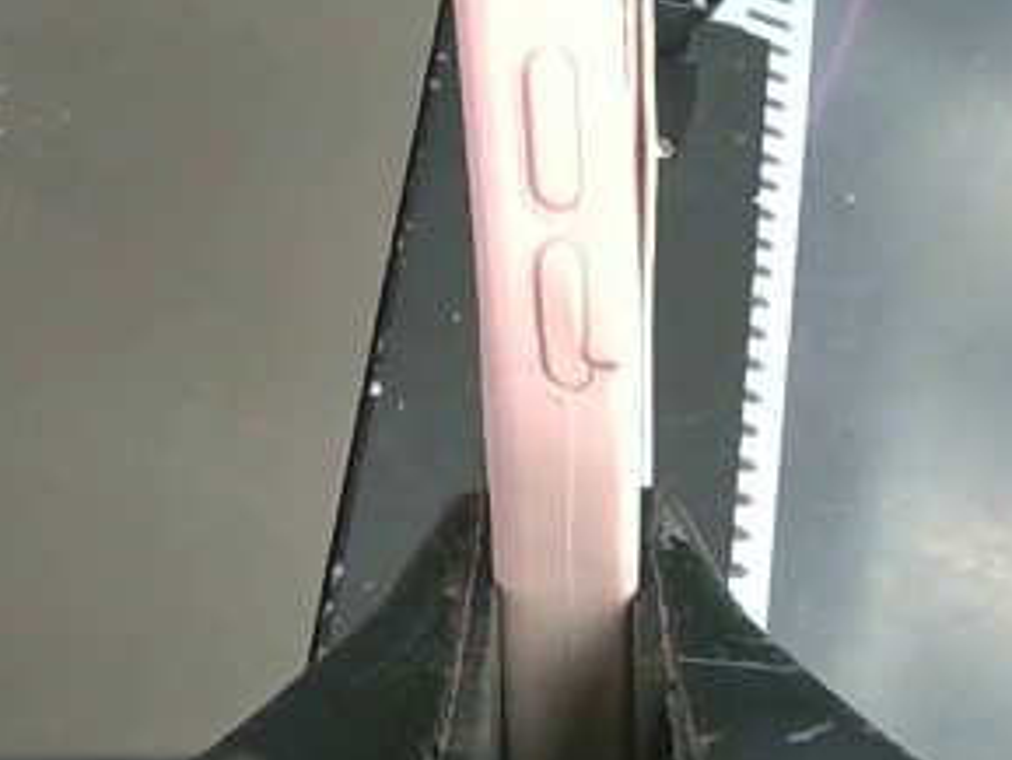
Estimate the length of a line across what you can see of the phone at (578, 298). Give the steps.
True size ≈ 1.2 cm
Endpoints: (480, 305), (644, 295)
Size in the image = √((644 - 480)² + (305 - 295)²) = 164 px
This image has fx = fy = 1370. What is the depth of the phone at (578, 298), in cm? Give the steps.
Distance from the camera = focal length × true size / size in the image = 1370 × 1.2 / 164 = 10.0 cm
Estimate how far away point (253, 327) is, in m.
0.383
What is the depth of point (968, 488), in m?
0.445
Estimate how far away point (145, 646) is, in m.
0.346
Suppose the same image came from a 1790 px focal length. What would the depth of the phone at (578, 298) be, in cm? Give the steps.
Distance from the camera = focal length × true size / size in the image = 1790 × 1.2 / 164 = 13.1 cm
